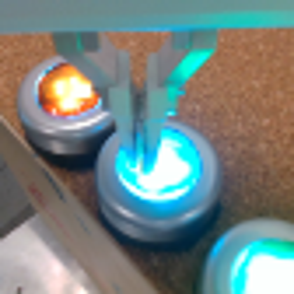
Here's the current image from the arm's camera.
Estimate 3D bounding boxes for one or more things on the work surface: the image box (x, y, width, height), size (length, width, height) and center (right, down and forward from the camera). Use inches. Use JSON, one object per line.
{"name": "round silver push light", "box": [94, 122, 126, 120], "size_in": [2.6, 2.3, 1.8], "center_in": [0.2, 0.9, 8.0]}

